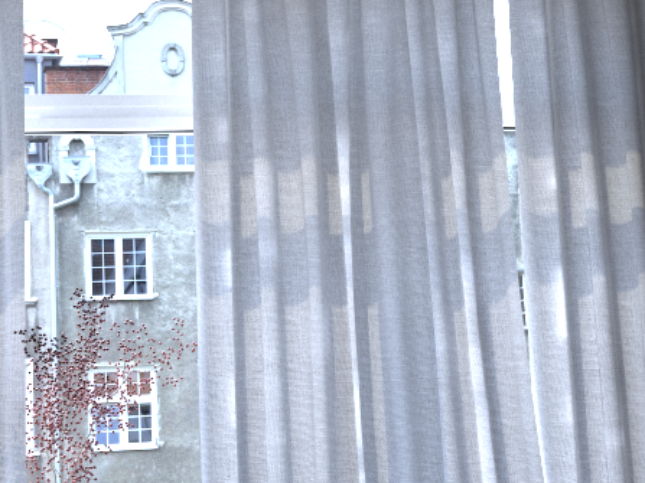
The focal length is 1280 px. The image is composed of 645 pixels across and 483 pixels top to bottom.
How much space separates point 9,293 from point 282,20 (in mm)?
1004

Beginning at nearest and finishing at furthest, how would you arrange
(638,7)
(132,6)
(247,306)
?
(247,306), (638,7), (132,6)

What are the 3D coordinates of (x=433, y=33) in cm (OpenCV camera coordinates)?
(31, -57, 350)

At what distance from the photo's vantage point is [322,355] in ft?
11.1

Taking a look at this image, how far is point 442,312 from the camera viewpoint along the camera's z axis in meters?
3.41

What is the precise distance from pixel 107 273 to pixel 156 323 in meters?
0.20

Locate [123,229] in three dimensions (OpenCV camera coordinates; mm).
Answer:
(-571, -34, 3756)

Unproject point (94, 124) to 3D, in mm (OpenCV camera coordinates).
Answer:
(-655, -339, 3764)

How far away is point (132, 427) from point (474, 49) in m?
1.43

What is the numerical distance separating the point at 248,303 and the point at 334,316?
0.22 m

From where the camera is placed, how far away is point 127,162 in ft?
12.4

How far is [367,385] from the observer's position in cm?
333

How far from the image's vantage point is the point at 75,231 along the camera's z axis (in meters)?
3.74

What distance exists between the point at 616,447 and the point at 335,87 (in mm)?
1248

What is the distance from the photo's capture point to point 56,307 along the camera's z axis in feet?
12.1

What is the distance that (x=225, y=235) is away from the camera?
11.1ft

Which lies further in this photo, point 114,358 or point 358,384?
point 114,358

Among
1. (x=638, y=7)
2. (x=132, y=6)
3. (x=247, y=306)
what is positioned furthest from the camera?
(x=132, y=6)

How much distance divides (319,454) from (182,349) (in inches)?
18.0

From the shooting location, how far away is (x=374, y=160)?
11.4 feet

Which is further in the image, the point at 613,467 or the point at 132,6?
the point at 132,6

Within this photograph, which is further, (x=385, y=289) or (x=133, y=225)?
(x=133, y=225)

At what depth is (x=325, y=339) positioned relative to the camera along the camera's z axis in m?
3.38
